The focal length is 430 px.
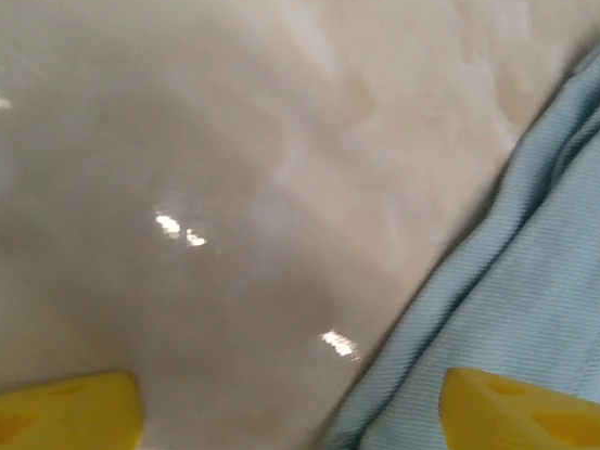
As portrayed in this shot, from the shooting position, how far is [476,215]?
11.5cm

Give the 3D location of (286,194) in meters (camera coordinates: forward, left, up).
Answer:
(0.089, 0.003, 0.006)

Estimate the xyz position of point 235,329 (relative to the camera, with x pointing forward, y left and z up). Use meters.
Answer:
(0.089, 0.014, -0.022)

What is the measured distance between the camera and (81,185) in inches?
2.82

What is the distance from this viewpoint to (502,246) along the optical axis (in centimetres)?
12.1

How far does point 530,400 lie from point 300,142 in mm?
64

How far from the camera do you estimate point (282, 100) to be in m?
0.09

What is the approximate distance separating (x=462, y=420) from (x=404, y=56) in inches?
3.05

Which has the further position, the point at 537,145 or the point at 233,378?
the point at 537,145

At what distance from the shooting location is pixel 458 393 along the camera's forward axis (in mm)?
86

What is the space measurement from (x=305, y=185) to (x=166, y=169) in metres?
0.03

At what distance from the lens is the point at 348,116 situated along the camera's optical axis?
93 mm

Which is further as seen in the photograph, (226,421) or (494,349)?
(494,349)

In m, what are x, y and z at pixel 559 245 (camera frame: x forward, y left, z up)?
(0.126, -0.075, -0.006)

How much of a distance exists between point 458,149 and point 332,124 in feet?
0.12

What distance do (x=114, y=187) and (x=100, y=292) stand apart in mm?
19

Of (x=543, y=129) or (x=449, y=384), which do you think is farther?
(x=543, y=129)

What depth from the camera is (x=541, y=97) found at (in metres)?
0.12

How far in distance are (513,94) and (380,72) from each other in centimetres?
4.3

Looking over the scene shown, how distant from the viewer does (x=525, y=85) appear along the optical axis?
0.377 feet

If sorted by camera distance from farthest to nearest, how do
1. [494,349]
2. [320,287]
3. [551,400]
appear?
1. [494,349]
2. [320,287]
3. [551,400]

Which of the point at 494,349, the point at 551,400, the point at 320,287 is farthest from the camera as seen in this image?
the point at 494,349

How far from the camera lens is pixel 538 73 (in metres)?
0.12
